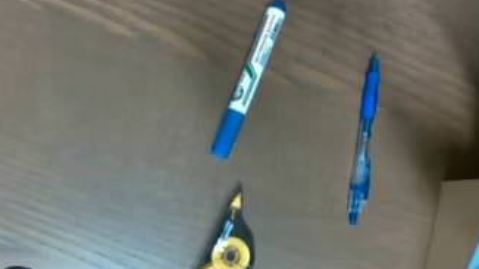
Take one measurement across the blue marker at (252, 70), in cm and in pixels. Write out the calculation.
Actual size ≈ 14.0 cm
Opposite edges: (219, 156), (281, 0)
Size in pixels = √((281 - 219)² + (156 - 0)²) = 168 px
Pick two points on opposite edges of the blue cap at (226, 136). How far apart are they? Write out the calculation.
Actual size ≈ 3.7 cm
Opposite edges: (219, 155), (236, 111)
Size in pixels = √((236 - 219)² + (155 - 111)²) = 47 px
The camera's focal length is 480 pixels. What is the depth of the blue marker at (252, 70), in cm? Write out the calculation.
Distance = focal length · actual size / size in pixels = 480 · 14.0 / 168 = 40.0 cm
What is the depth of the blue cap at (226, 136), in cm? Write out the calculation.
Distance = focal length · actual size / size in pixels = 480 · 3.7 / 47 = 37.8 cm
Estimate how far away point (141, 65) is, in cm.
38.7
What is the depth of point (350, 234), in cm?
39.3
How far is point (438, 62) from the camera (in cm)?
42.6
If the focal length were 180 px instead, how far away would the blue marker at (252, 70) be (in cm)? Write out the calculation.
Distance = focal length · actual size / size in pixels = 180 · 14.0 / 168 = 15.0 cm
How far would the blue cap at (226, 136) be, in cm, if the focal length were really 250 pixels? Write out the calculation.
Distance = focal length · actual size / size in pixels = 250 · 3.7 / 47 = 19.7 cm
